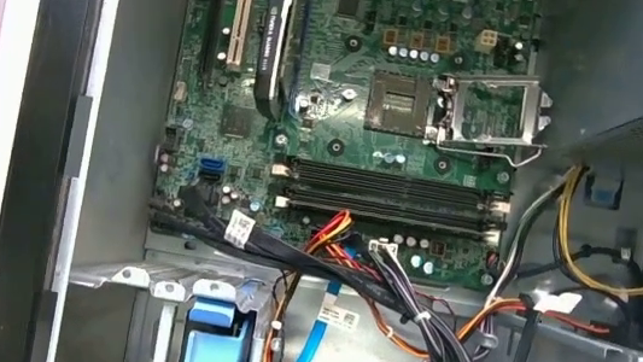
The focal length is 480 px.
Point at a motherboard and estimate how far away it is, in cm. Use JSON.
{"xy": [355, 68], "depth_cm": 33.7}
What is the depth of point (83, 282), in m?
0.19
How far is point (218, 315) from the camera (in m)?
0.19
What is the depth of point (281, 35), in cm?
26.8
